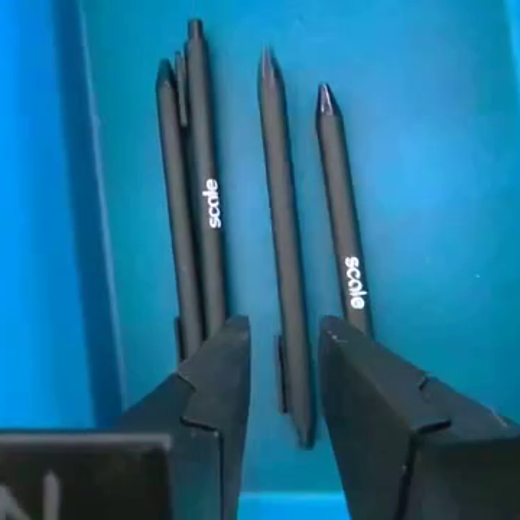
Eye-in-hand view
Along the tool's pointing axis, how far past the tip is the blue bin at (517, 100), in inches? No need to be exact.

3 in

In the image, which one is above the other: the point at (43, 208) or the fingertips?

the point at (43, 208)

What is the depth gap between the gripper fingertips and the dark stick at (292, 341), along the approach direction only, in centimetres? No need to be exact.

6 cm

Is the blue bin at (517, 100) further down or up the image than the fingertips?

up

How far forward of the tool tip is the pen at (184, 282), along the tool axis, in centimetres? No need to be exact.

7 cm

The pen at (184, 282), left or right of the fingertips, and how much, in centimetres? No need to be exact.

left: 3 cm

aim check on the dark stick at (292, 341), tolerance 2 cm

no

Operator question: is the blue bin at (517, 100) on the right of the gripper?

yes

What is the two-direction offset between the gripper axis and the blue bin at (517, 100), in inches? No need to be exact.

right: 3 in, up: 2 in

